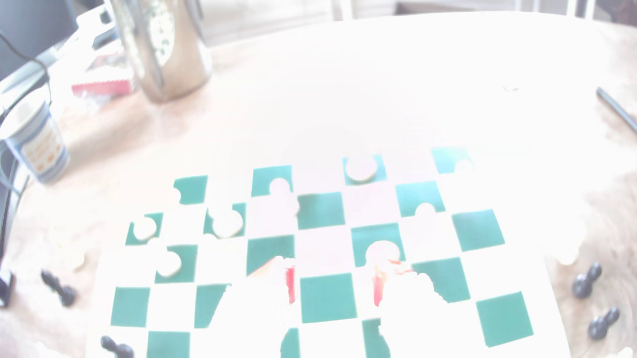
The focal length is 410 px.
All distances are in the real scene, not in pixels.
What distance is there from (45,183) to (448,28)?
55.7cm

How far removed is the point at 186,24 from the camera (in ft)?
1.264

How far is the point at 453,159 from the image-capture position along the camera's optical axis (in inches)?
13.00

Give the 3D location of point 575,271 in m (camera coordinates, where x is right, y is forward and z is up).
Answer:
(0.177, 0.245, -0.062)

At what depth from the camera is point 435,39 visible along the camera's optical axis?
47.7 cm

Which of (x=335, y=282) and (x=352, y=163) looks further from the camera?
(x=352, y=163)

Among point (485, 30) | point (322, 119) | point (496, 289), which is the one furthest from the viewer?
point (485, 30)

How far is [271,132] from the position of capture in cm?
37.3

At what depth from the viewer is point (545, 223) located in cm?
27.8

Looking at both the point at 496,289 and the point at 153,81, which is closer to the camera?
the point at 496,289

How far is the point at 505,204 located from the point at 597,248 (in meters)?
0.091

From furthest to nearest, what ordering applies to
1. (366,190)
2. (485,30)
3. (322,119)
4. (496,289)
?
(485,30) → (322,119) → (366,190) → (496,289)

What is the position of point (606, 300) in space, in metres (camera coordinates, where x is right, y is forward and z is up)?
(0.200, 0.223, -0.084)

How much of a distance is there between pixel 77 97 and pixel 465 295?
571 mm

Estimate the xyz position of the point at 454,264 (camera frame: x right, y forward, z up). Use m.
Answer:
(0.081, 0.264, -0.052)

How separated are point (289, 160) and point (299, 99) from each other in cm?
8.9

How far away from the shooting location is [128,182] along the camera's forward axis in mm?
347

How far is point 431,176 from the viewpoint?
0.320 meters

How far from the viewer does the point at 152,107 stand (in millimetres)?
429

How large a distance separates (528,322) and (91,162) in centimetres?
43.8

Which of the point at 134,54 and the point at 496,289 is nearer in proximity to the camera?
the point at 496,289

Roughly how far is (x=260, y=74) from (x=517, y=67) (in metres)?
0.304

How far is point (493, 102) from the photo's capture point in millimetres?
381
